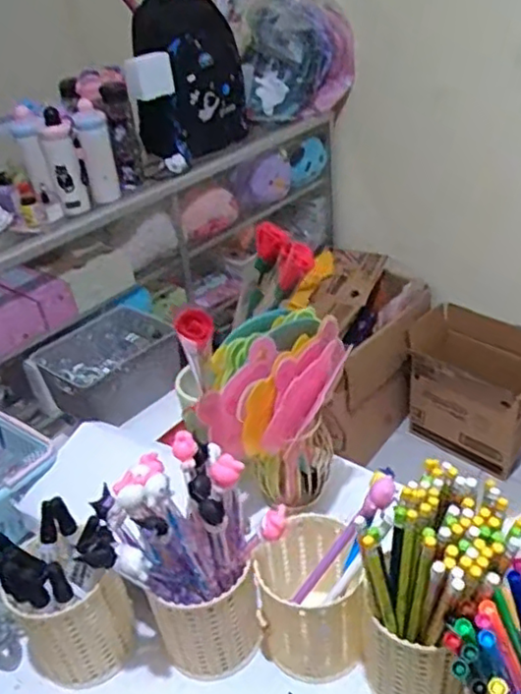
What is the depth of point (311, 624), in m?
0.463
